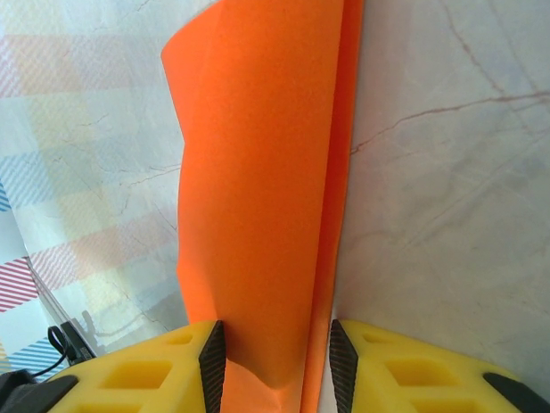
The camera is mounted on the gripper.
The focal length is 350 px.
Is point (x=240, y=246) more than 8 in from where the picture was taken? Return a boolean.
false
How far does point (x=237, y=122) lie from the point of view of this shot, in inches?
Its depth is about 2.9 in.
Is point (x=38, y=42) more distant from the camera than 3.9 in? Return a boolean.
true
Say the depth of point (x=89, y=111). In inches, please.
That's 6.7 in.
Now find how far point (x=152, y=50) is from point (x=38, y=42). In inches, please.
I'd say 5.0 in.
